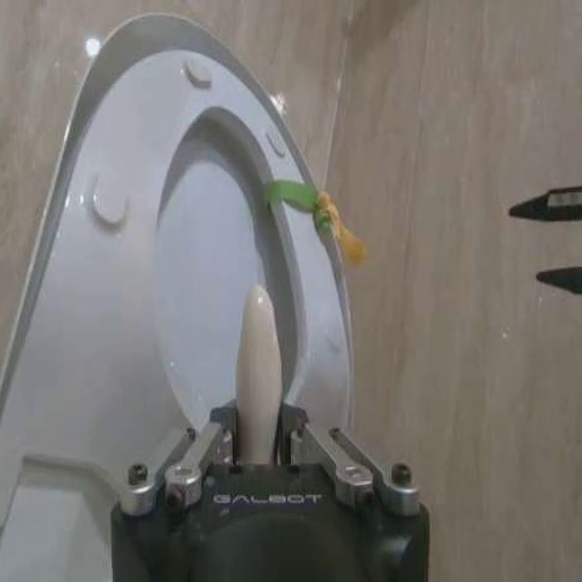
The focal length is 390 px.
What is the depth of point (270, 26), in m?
0.89
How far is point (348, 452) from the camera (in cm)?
14.7
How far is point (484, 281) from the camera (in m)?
0.71
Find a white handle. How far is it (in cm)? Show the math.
Position in the image: (260, 365)
Endpoints: (237, 374), (281, 374)
Size in the image = 281 - 237 = 44 px
Actual size ~ 2.1 cm
Distance from the camera = focal length * actual size / size in the image = 390 * 2.1 / 44 = 18.6 cm
